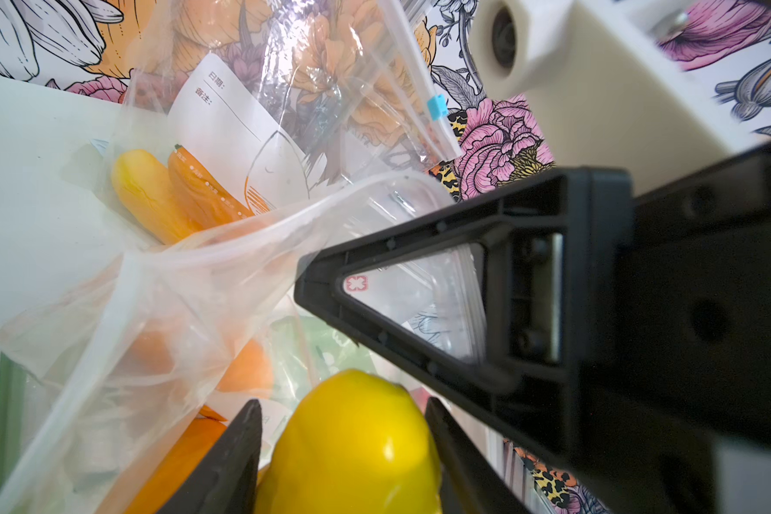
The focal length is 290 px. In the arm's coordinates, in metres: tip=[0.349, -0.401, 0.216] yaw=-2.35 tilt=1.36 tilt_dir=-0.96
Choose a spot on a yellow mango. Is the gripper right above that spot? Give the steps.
Yellow mango: pixel (143, 188)
Where the gripper would land: (153, 509)
Offset right in the image ≈ -0.124 m
Offset up in the image ≈ 0.222 m
Image right, in the arm's axes = (cos(yaw), sin(yaw)) = (cos(-2.35), sin(-2.35)) = (-0.703, -0.711)
Image up, in the arm's axes = (-sin(yaw), cos(yaw)) = (0.711, -0.703)
Move = offset right * image right + offset up * image up = -0.124 * (-0.703, -0.711) + 0.222 * (0.711, -0.703) = (0.245, -0.068) m
Target = tip + move = (0.349, -0.401) + (0.245, -0.068) = (0.594, -0.469) m
Distance to move = sqrt(0.245^2 + (-0.068)^2) = 0.254 m
Lined up (within 0.02 m)? 0.254 >= 0.02, so no
